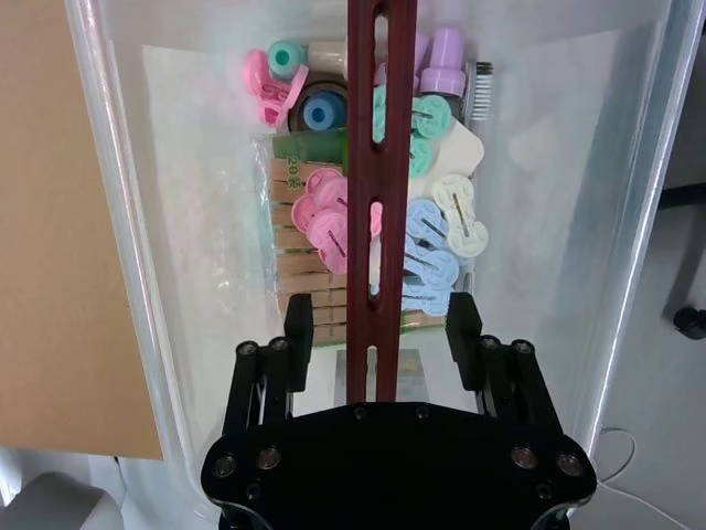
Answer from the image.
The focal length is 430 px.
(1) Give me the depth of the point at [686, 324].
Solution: 91 cm, roughly.
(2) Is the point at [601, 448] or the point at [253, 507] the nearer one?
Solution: The point at [253, 507] is in front.
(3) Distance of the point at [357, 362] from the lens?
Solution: About 16 cm from the camera.
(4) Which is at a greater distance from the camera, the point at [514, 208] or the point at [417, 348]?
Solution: The point at [417, 348] sits farther back.
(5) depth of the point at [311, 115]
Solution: 26 cm, roughly.
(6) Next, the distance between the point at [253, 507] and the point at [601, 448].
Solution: That's roughly 125 cm.
